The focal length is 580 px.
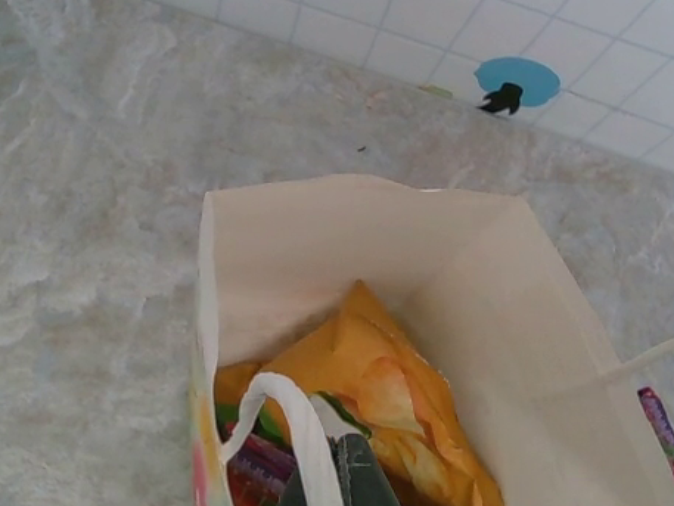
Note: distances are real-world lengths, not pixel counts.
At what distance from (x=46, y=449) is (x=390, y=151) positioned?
37.2 centimetres

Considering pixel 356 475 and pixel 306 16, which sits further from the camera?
pixel 306 16

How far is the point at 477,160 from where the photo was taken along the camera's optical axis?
57.4 cm

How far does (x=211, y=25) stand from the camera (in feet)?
1.804

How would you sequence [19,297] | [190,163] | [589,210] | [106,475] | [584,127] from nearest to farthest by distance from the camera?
1. [106,475]
2. [19,297]
3. [190,163]
4. [589,210]
5. [584,127]

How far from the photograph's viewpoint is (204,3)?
0.563 metres

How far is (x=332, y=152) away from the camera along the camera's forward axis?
527 millimetres

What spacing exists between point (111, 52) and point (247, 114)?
0.129m

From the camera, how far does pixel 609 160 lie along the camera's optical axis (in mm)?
630

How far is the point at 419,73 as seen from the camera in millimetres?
606

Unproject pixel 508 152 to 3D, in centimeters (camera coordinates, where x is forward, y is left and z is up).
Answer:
(59.1, -17.4, 10.2)

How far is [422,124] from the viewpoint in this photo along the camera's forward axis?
0.574 meters

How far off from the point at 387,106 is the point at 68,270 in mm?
328

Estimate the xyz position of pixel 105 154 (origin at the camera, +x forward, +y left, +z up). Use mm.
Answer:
(462, 186, 79)

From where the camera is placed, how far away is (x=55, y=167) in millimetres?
445

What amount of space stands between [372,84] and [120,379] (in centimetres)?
36.4

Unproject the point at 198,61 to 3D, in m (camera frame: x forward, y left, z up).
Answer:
(0.528, 0.126, 0.175)

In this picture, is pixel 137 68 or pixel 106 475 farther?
pixel 137 68

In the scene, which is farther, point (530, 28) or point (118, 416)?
point (530, 28)

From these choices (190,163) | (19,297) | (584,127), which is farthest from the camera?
(584,127)

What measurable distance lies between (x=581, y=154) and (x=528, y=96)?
0.084 metres

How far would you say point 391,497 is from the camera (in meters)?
0.071

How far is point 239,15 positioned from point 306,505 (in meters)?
0.574
